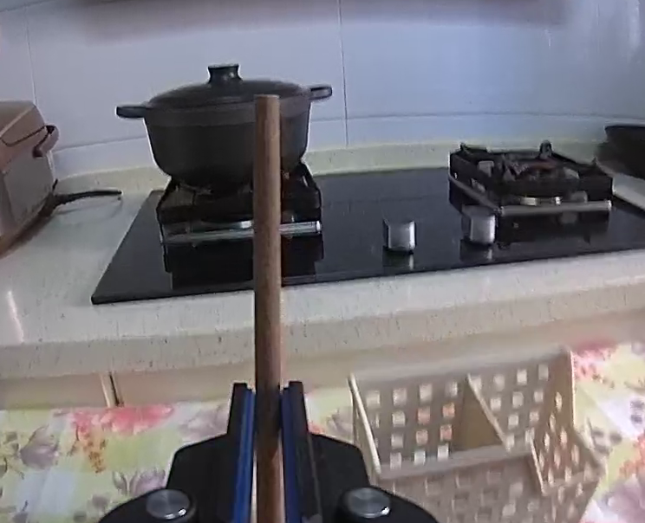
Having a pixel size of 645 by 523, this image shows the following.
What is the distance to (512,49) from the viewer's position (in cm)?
102.1

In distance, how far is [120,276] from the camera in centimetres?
57.8

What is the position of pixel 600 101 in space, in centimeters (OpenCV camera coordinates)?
(65.5, -37.0, 109.2)

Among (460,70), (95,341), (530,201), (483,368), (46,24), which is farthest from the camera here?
(460,70)

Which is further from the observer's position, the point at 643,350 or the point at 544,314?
the point at 643,350

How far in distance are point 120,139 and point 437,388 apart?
859 millimetres

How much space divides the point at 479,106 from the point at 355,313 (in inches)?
28.96

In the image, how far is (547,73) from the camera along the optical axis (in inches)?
41.40

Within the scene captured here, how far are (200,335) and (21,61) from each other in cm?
77.3

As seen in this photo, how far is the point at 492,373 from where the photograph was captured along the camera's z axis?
32.8cm

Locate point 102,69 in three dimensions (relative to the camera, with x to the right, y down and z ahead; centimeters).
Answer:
(-41.3, -37.1, 91.6)

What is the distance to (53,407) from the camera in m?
0.511

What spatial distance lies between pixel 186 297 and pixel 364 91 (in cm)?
64.2

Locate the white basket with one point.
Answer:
(478, 443)

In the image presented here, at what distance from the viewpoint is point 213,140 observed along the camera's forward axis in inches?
25.20

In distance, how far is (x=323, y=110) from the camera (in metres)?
1.017

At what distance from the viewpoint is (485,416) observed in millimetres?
299
